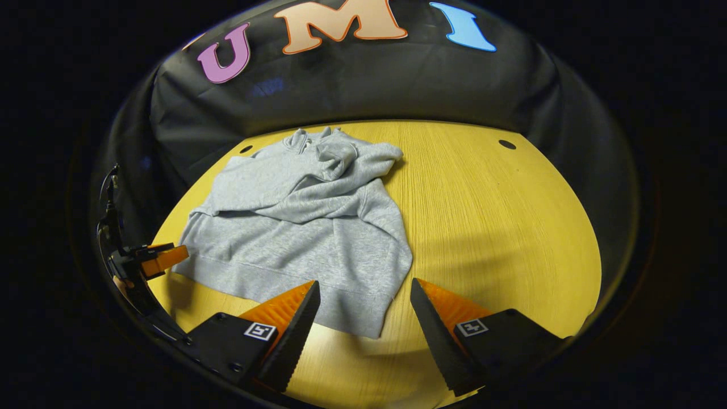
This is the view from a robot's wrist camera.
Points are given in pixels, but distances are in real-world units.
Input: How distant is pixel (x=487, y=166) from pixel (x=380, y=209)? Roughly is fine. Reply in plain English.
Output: Looks like 267 millimetres.
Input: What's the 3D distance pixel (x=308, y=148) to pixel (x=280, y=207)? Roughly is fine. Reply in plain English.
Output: Roughly 243 millimetres in a straight line.
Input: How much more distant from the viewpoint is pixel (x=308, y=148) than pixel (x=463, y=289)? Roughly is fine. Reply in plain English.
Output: It's 257 millimetres farther away.
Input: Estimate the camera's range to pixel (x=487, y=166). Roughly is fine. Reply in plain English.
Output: Depth: 307 millimetres.
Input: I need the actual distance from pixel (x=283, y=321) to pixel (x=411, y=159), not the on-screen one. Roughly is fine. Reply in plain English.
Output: Roughly 359 millimetres in a straight line.
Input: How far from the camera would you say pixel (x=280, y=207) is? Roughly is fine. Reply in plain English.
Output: Close to 245 millimetres.
